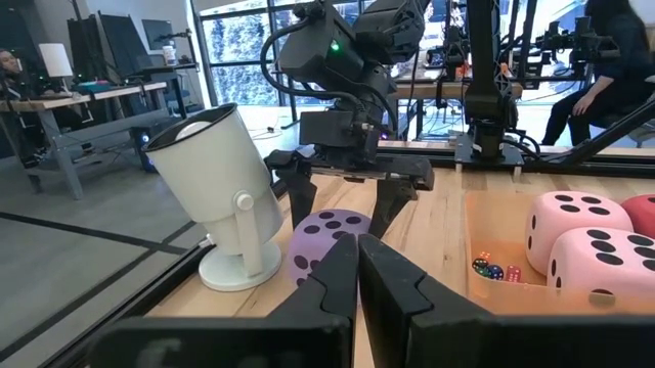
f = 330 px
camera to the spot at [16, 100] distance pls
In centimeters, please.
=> approximately 275 centimeters
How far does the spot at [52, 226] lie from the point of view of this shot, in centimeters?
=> approximately 245 centimeters
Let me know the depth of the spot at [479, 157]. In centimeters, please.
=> approximately 67 centimeters
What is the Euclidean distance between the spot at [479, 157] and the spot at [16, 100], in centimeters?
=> approximately 364 centimeters
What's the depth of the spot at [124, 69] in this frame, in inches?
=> approximately 135 inches
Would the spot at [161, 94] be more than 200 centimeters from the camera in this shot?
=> yes
